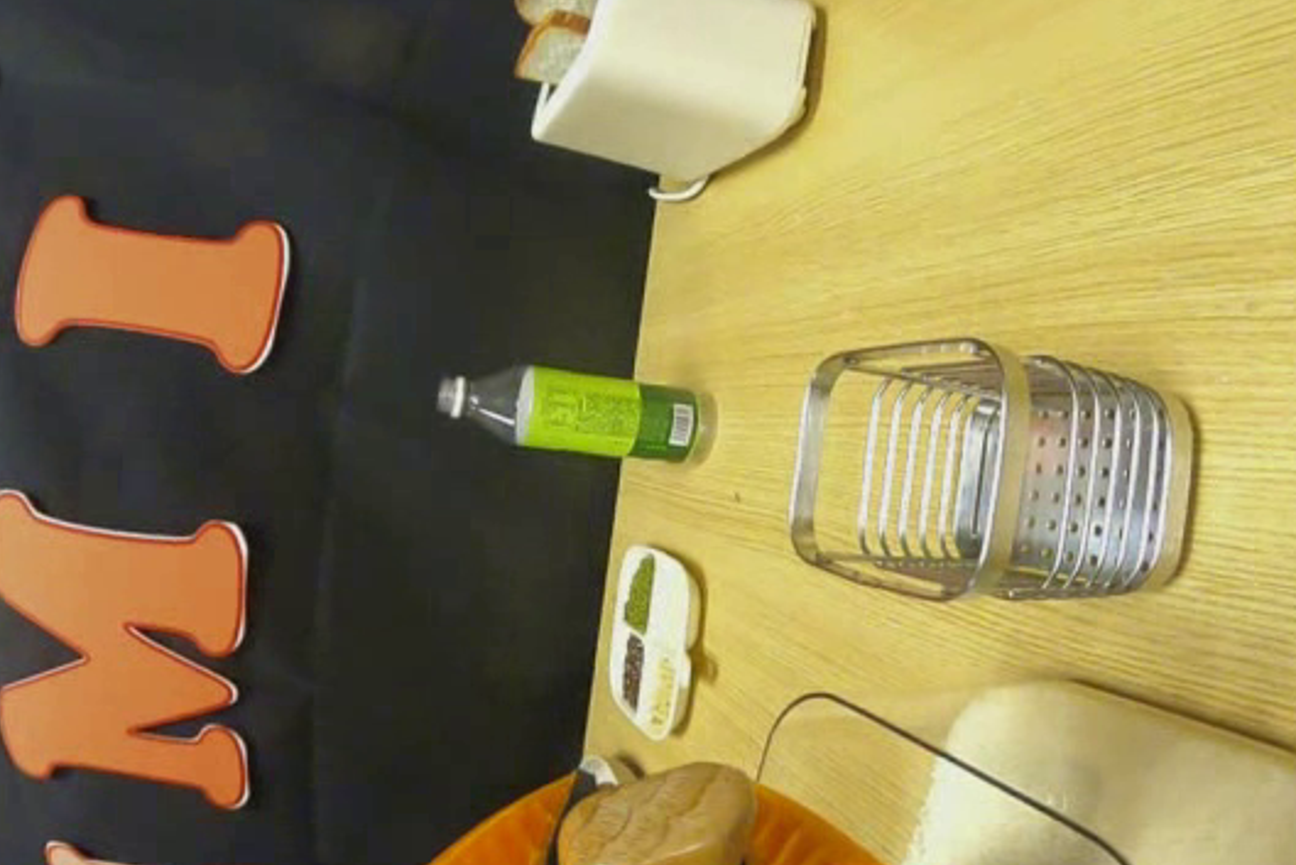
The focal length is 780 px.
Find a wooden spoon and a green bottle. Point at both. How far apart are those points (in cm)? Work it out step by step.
Wooden spoon: pixel (657, 849), depth ≈ 9.6 cm
Green bottle: pixel (579, 412), depth ≈ 55.2 cm
Gap across the image ≈ 9.1 cm
Depth gap = 55.2 − 9.6 = 45.6 cm
Total distance = √(gap across the image² + depth gap²) = √(9.1² + 45.6²) = 46.5 cm
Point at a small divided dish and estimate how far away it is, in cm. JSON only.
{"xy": [652, 640], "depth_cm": 63.0}
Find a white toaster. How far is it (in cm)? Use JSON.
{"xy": [665, 62], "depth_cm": 42.5}
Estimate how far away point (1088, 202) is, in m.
0.258
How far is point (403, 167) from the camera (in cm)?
76.3
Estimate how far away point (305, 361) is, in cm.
74.2
